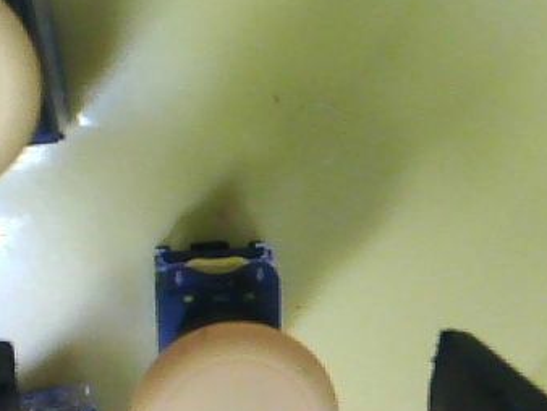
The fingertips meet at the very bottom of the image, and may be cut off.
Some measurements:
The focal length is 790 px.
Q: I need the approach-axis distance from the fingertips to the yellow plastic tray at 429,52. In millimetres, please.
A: 108mm.
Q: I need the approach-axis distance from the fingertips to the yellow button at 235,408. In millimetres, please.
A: 22mm.
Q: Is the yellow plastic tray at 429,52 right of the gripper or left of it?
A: Right.
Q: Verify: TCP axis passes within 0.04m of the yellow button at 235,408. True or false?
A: True.
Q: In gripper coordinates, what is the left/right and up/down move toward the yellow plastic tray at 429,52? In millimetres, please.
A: 49mm right, then 29mm up.
